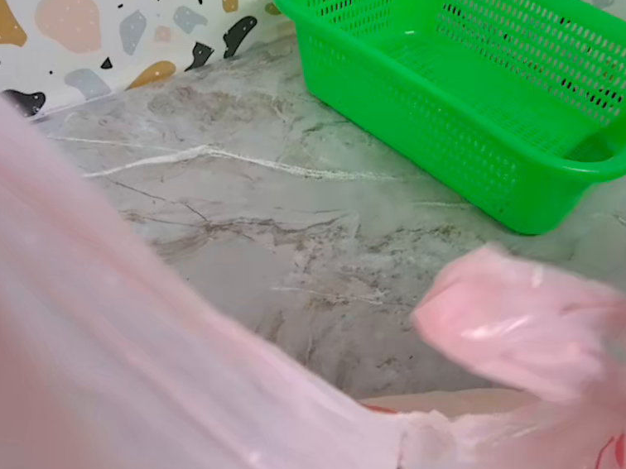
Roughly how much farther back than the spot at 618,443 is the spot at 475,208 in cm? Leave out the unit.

35

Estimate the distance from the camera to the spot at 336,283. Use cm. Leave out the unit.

44

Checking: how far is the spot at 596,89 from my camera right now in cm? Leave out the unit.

59

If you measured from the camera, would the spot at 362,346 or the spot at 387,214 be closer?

spot at 362,346

